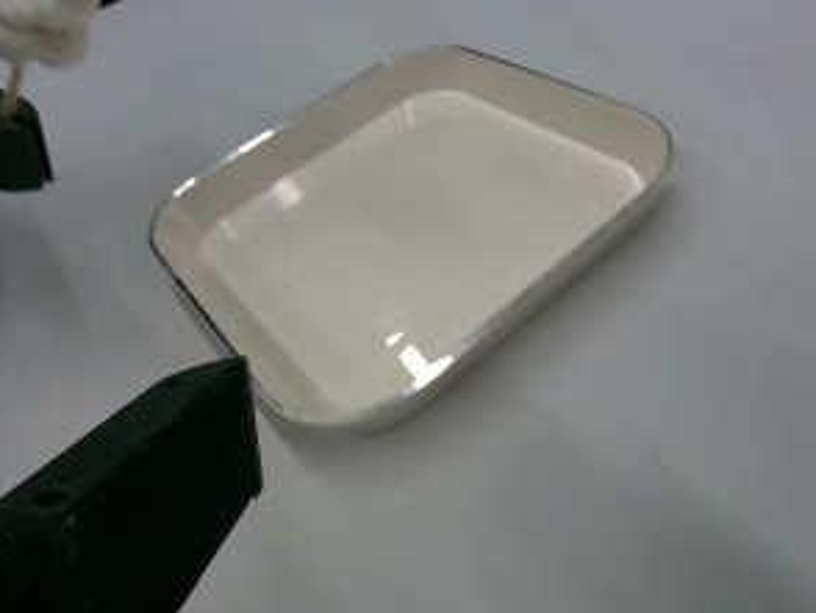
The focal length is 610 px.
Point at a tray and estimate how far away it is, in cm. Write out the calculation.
Location: (373, 239)
Edges: (230, 348), (573, 89)
Span in pixels = sqrt((573 - 230)**2 + (348 - 89)**2) = 430 px
True span ~ 15.1 cm
Depth = focal length * true span / span in pixels = 610 * 15.1 / 430 = 21.4 cm
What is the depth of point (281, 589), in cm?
14.4
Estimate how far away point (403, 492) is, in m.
0.154
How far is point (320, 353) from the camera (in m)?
0.186
